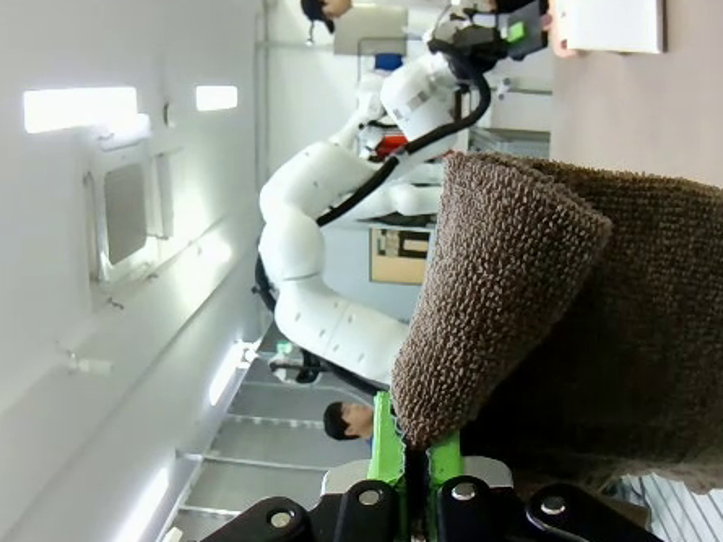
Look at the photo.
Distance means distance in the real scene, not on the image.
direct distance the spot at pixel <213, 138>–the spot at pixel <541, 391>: 4.6 metres.
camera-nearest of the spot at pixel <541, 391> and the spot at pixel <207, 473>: The spot at pixel <541, 391>.
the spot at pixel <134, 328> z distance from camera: 3.2 metres.
